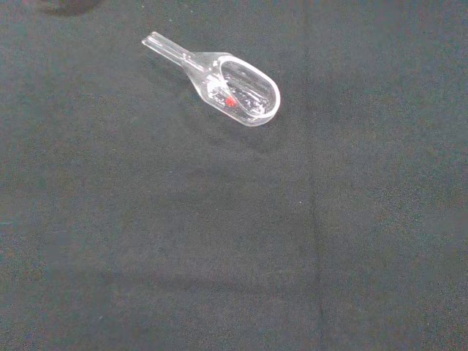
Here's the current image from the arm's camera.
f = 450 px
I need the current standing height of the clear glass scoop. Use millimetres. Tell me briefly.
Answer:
As it sits, the clear glass scoop is 28 millimeters tall.
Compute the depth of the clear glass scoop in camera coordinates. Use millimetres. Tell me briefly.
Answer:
From the lens, the clear glass scoop is about 297 millimeters away.
